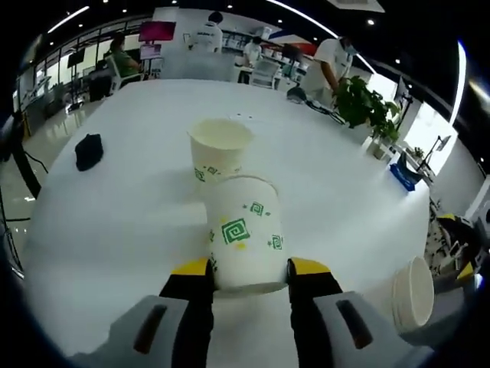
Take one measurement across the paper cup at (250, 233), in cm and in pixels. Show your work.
Real span ≈ 5.1 cm
Edges: (210, 240), (281, 229)
Apparent span = √((281 - 210)² + (240 - 229)²) = 72 px
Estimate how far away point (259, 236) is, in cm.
10.0
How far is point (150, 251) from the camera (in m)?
0.14
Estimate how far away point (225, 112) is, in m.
0.44
